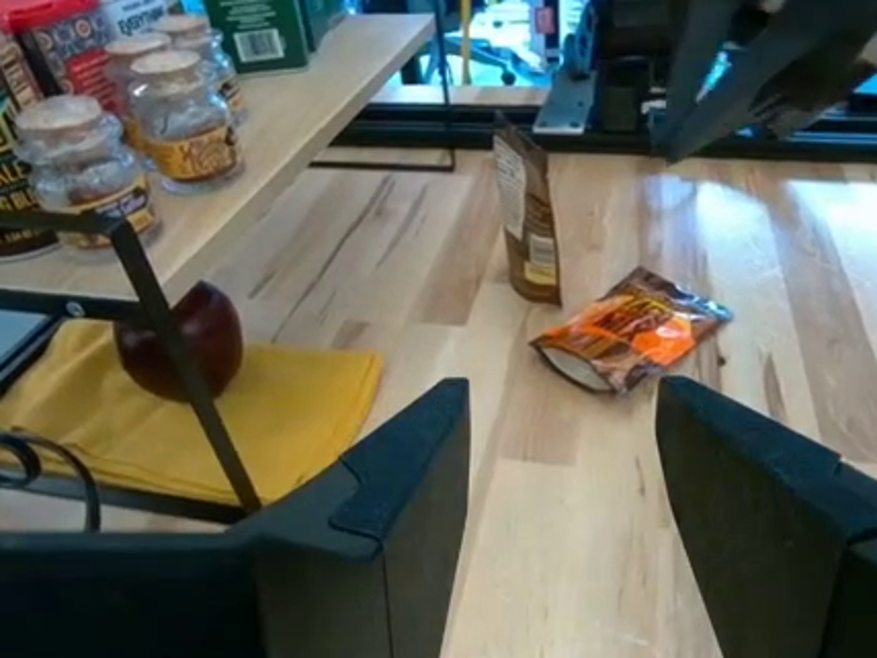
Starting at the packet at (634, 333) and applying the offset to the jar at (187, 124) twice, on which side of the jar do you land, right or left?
Left

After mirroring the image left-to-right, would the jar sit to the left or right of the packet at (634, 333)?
Right

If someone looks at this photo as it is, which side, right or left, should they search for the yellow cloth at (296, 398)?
Left

